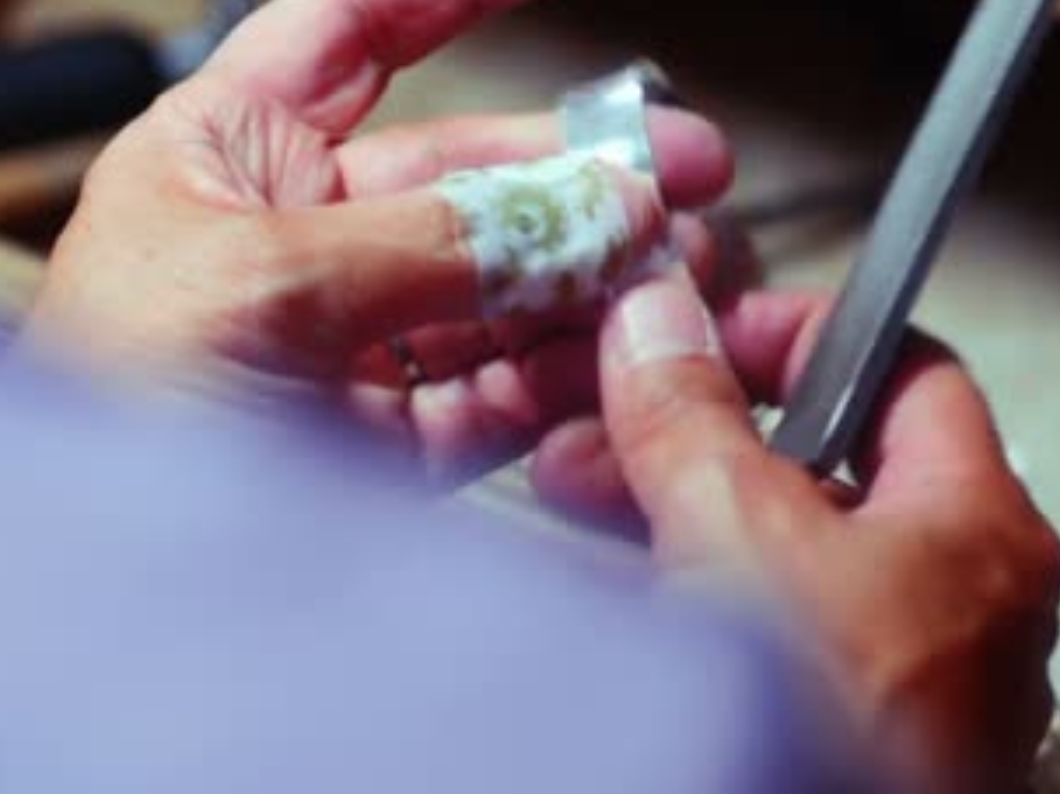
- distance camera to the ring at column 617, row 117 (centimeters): 60
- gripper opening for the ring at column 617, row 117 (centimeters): 2
